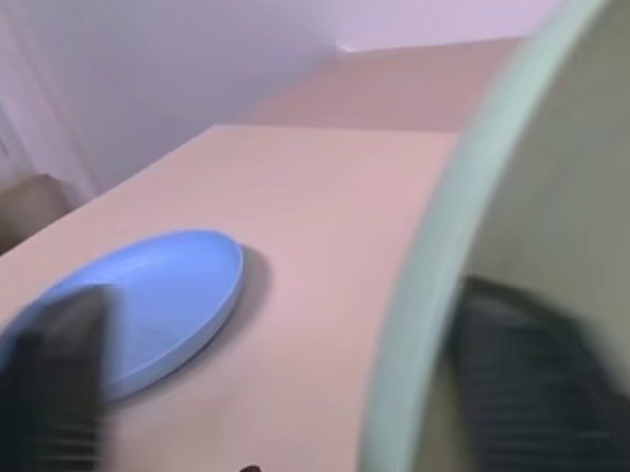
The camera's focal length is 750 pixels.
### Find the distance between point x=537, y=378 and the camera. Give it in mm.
~80 mm.

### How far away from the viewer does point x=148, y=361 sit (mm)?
~418 mm.

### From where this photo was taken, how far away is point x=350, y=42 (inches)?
~36.4 in.

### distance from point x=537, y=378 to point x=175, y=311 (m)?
~0.429 m.

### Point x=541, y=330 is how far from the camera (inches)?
~3.3 in.

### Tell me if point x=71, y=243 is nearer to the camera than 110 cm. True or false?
True.

